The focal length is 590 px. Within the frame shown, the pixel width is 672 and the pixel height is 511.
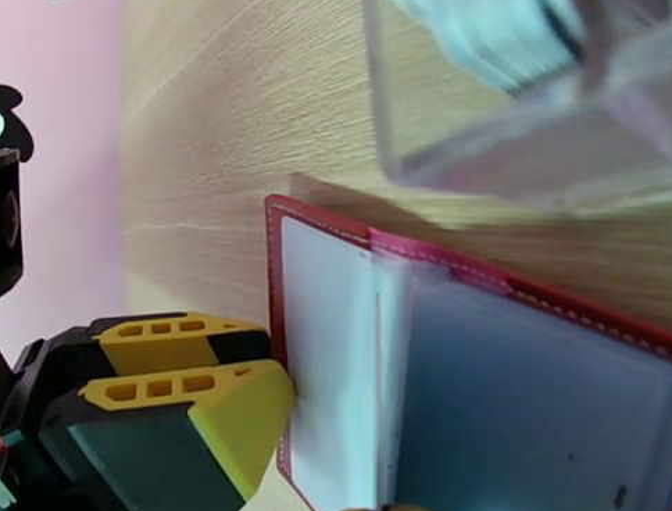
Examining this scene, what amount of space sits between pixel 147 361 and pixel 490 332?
0.135m

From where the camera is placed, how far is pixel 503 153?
10.6cm

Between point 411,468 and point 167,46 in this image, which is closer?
point 411,468

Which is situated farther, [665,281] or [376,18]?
[376,18]

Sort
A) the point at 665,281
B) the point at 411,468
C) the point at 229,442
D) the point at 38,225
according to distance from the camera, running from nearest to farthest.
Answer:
the point at 665,281 → the point at 411,468 → the point at 229,442 → the point at 38,225

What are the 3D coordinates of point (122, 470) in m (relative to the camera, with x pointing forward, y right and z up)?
(0.147, -0.060, -0.060)

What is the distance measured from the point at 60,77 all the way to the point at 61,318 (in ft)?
0.880

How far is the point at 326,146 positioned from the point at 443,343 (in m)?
0.075

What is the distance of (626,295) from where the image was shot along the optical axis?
0.084 m

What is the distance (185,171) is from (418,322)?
0.740ft

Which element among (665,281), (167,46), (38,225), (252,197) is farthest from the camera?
(38,225)

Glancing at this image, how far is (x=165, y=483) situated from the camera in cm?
15.1

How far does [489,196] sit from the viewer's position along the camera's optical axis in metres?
0.110

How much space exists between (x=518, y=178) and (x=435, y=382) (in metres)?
0.045

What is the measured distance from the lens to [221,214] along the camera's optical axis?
25.7 centimetres

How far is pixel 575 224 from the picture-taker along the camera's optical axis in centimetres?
9.2

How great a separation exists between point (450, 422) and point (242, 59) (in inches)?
6.71

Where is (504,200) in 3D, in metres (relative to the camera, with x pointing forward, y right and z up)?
(0.107, 0.032, 0.010)

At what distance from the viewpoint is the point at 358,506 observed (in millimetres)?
152

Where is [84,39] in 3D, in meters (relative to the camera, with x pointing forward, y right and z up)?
(0.578, -0.287, 0.239)

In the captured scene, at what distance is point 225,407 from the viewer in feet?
0.506

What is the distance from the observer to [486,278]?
0.353 ft

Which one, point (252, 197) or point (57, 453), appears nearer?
point (57, 453)
